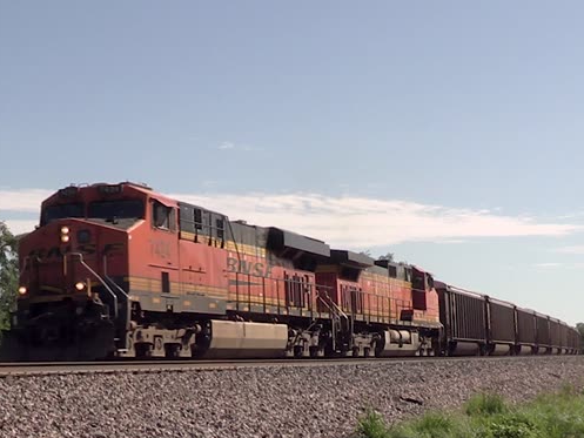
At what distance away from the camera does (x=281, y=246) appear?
28.9 m

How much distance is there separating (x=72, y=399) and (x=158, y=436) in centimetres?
129

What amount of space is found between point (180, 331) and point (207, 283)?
154 cm

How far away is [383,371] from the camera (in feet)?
76.7

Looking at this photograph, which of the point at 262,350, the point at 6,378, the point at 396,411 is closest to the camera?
the point at 6,378

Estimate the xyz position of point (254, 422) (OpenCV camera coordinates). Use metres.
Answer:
(-0.50, 2.70, 14.16)

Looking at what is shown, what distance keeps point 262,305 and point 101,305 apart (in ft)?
24.0

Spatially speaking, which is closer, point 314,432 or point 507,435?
point 314,432

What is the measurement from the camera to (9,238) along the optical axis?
47883mm

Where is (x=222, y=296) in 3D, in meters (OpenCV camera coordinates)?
(-1.59, 1.77, 24.28)

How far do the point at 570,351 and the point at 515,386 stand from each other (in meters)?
55.1

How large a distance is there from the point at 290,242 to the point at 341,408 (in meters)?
12.3

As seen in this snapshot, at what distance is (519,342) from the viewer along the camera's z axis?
58021 millimetres

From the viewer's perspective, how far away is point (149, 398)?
540 inches

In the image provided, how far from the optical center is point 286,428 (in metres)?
14.4

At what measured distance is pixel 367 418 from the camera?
605 inches

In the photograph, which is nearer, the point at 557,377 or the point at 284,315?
the point at 284,315

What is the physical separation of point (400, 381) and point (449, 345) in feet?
78.2

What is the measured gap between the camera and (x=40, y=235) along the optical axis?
22.0m

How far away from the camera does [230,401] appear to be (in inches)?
590

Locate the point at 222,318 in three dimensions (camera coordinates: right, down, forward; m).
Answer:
(-1.58, 2.27, 24.15)

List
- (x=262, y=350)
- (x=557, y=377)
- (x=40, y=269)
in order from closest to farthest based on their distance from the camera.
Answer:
(x=40, y=269) → (x=262, y=350) → (x=557, y=377)

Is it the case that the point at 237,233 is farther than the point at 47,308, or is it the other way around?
the point at 237,233
